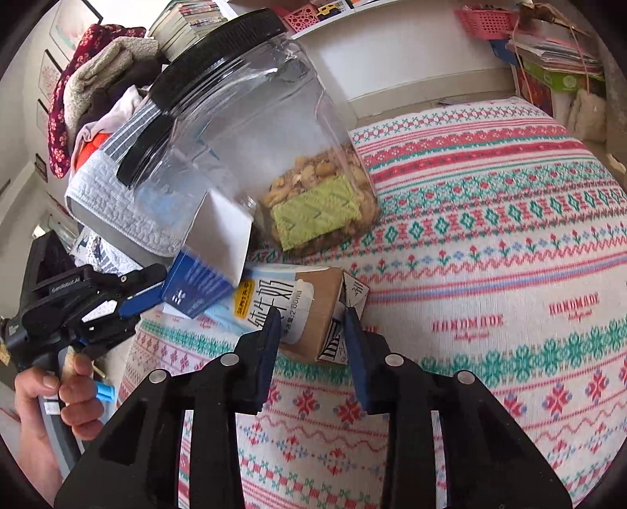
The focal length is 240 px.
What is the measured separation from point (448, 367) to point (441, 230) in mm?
84

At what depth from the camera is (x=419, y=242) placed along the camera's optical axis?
14.1cm

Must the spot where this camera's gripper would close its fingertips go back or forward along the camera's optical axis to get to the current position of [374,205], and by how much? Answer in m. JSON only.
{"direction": "forward", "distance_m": 0.037}

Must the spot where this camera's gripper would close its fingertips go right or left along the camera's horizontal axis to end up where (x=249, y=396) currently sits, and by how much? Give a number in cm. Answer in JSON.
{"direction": "left", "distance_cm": 2.1}

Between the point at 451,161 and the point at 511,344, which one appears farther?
the point at 451,161

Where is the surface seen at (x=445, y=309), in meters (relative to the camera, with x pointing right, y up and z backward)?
(0.070, -0.029, -0.113)

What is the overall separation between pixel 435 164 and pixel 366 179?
0.06 metres

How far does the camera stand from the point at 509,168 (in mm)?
128

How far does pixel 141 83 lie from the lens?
1.453 ft

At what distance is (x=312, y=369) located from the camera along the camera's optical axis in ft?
0.45

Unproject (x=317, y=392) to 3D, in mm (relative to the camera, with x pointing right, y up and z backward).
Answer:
(2, -80, -126)

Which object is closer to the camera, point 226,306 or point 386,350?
point 386,350

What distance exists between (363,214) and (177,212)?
0.17 m

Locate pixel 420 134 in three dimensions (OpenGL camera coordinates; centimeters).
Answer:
(10.3, 11.7, -19.5)

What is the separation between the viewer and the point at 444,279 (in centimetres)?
12.1

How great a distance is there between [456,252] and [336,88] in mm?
906

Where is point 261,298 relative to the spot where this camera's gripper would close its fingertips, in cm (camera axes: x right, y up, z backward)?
(-3.3, 1.1, -1.4)

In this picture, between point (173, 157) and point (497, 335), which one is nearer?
point (497, 335)

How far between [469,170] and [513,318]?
0.12 meters

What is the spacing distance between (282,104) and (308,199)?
7.8 cm

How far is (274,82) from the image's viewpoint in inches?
4.12

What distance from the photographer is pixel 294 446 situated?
10.9 cm

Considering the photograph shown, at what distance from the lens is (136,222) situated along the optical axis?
377 millimetres

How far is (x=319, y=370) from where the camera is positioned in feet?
0.44

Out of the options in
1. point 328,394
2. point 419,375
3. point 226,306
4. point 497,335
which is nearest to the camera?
point 419,375

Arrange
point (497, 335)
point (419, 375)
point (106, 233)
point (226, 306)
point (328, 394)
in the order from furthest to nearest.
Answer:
point (106, 233)
point (226, 306)
point (328, 394)
point (497, 335)
point (419, 375)

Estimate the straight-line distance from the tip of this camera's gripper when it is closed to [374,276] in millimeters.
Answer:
47
